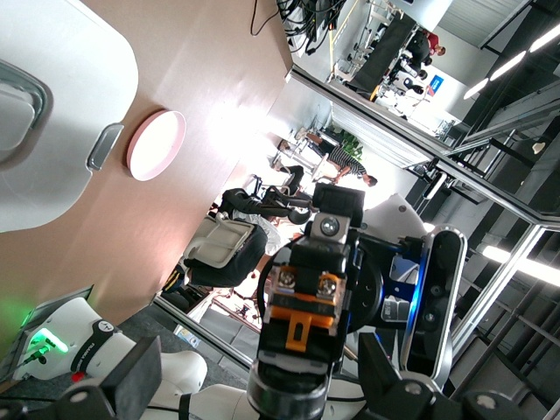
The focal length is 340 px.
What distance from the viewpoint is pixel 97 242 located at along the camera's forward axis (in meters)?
0.83

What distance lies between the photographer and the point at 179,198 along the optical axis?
1.14 metres

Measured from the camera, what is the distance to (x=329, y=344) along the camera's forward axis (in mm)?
168

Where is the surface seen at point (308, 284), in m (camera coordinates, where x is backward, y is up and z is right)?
(-0.168, -0.035, 0.013)

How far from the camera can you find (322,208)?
196mm

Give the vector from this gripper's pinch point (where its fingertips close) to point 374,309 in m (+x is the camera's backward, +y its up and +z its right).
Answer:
(-0.102, -0.013, 0.082)

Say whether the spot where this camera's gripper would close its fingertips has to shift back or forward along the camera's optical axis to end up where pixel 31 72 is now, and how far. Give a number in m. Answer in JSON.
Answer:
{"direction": "forward", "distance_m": 0.118}

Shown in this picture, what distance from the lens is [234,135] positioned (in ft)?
4.19

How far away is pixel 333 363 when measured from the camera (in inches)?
7.25

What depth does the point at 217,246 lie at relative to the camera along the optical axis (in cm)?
245.6

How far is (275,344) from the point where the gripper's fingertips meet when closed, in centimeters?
1.0

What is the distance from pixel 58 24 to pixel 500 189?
5.063ft

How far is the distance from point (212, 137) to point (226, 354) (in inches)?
40.18

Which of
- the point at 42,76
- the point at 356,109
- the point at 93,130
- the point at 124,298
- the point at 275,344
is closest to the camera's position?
the point at 275,344

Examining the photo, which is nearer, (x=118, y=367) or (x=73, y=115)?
(x=118, y=367)

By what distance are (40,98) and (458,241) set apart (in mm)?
377

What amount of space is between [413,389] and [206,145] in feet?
3.49

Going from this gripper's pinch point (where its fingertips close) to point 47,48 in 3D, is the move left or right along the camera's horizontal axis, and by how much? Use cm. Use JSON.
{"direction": "left", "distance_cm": 18.8}

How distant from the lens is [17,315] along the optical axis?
2.314 feet

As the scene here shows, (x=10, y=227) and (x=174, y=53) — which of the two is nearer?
(x=10, y=227)

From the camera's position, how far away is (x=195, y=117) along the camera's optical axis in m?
0.92

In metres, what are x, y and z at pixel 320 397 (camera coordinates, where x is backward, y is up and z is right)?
(-0.178, -0.098, 0.020)

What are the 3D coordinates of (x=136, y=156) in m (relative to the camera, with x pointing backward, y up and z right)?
(-0.744, 0.126, -0.322)

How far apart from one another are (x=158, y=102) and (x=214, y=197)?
0.79 m

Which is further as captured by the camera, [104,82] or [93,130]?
[93,130]

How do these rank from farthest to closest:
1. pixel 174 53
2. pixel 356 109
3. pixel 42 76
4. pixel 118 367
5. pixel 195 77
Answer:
pixel 356 109 > pixel 195 77 > pixel 174 53 > pixel 42 76 > pixel 118 367

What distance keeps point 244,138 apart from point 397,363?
1242mm
